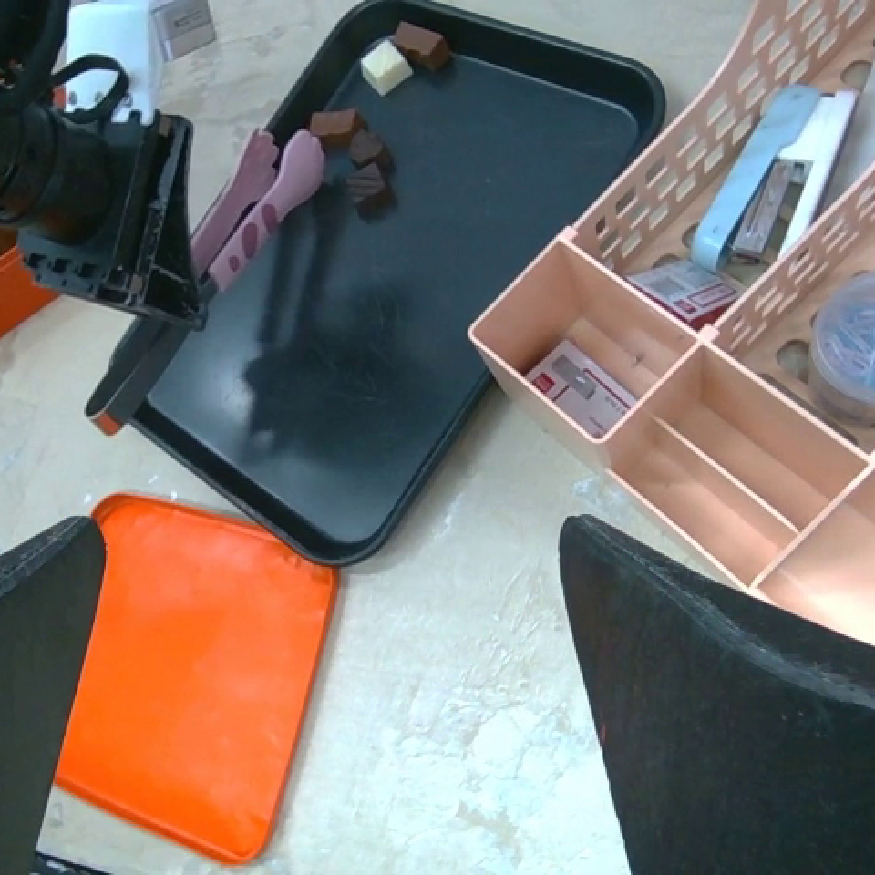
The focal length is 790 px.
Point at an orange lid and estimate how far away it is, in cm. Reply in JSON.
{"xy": [217, 602], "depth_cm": 48.6}
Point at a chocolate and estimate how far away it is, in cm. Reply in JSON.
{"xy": [422, 44], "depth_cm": 51.5}
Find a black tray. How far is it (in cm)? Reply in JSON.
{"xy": [308, 401], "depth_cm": 50.2}
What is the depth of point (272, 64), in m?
0.59
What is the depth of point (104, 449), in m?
0.56
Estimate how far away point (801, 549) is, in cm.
35.2
